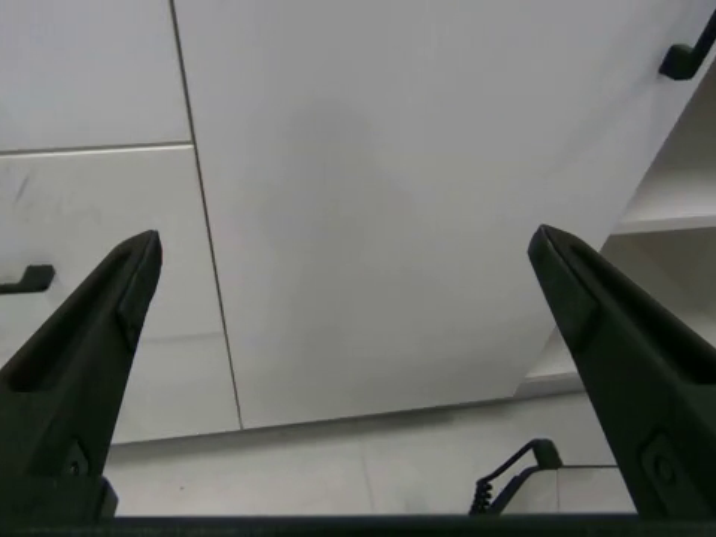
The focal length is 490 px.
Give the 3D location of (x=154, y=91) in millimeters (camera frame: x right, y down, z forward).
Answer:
(-136, -118, 315)

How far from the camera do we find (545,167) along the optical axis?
432 millimetres

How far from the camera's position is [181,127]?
0.336 m

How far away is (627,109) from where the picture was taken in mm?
409

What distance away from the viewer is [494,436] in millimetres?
784

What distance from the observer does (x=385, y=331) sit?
547mm

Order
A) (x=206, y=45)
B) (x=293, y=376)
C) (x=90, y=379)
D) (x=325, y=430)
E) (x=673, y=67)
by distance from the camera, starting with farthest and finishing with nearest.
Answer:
1. (x=325, y=430)
2. (x=293, y=376)
3. (x=673, y=67)
4. (x=206, y=45)
5. (x=90, y=379)

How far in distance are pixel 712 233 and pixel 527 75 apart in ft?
2.022

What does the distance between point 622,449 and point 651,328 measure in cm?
2.4

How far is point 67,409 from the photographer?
73mm

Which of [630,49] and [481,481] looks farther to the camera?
[481,481]

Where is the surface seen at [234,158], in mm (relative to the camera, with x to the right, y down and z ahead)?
(-93, -82, 361)

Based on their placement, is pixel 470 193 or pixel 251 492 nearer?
pixel 470 193

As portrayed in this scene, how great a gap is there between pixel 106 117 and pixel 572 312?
1.051 feet

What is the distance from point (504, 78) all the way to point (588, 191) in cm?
15.7

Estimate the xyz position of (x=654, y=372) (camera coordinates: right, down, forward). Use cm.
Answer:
(5.1, 1.8, 8.8)

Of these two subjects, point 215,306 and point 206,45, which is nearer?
point 206,45

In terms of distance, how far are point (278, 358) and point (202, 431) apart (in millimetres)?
180

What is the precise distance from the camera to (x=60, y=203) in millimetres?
355

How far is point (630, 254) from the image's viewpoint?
2.974ft

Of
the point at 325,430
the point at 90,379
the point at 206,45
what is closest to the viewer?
the point at 90,379

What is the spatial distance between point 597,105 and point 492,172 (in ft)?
0.297

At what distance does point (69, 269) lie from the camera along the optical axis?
1.307 feet
